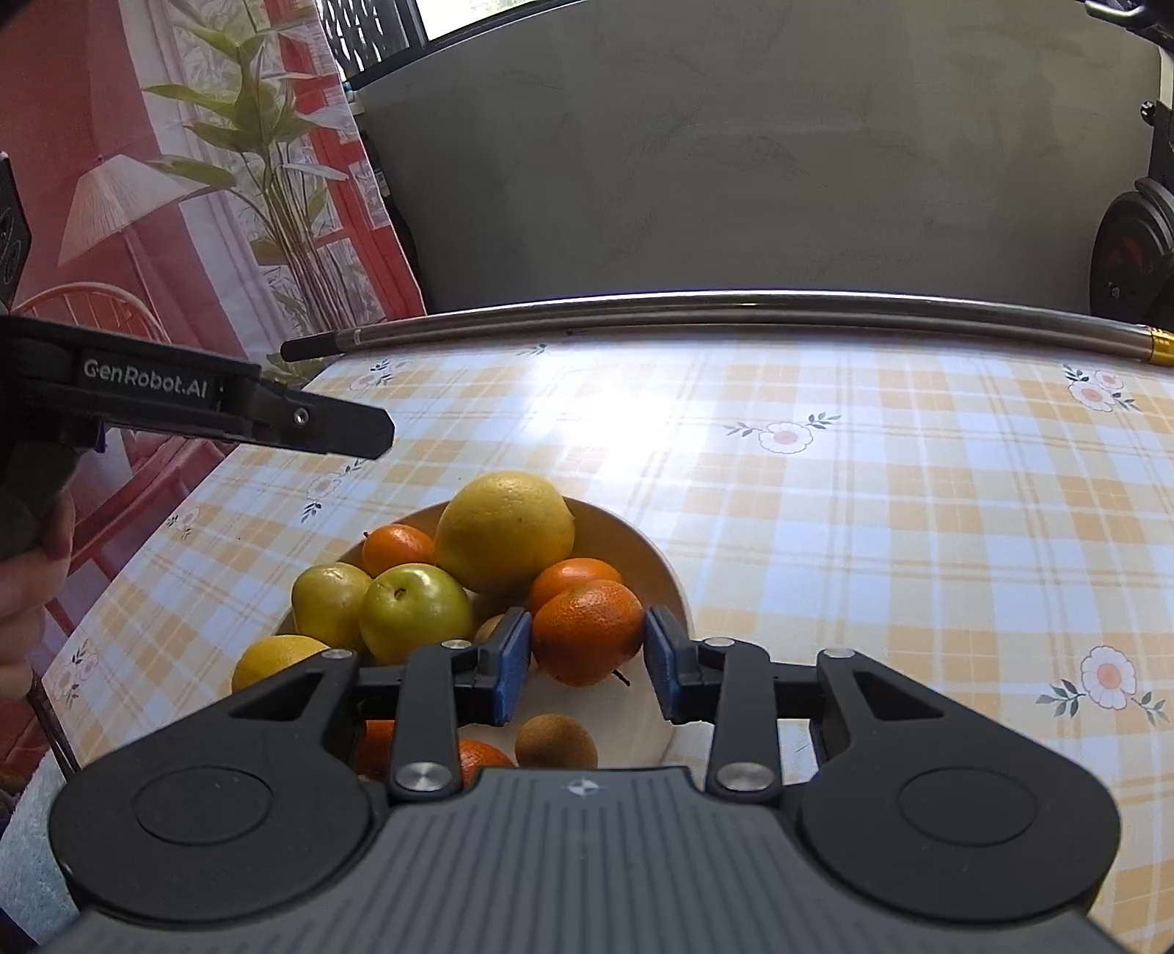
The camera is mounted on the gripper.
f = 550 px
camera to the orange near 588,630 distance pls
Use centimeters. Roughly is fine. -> About 13 centimeters.
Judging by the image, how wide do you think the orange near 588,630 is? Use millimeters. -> roughly 29 millimeters
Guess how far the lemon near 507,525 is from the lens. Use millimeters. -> About 200 millimeters from the camera.
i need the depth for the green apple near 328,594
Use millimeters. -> That's 192 millimeters.
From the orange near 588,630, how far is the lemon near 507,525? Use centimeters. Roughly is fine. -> Roughly 8 centimeters in a straight line.
